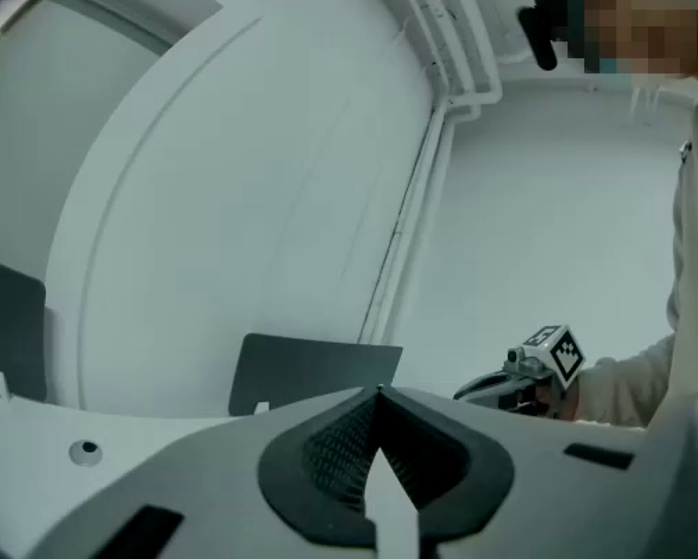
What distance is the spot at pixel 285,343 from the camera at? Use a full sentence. Seen from the camera, the spot at pixel 285,343 lies at a depth of 55.1 cm.
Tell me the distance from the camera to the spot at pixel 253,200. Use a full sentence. The spot at pixel 253,200 has a depth from the camera of 55.9 cm.
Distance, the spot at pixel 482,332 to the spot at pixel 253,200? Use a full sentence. The spot at pixel 253,200 lies at a distance from the spot at pixel 482,332 of about 113.8 cm.
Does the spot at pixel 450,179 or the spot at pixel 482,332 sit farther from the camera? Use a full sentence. Looking at the spot at pixel 450,179 and the spot at pixel 482,332, the one further back is the spot at pixel 450,179.
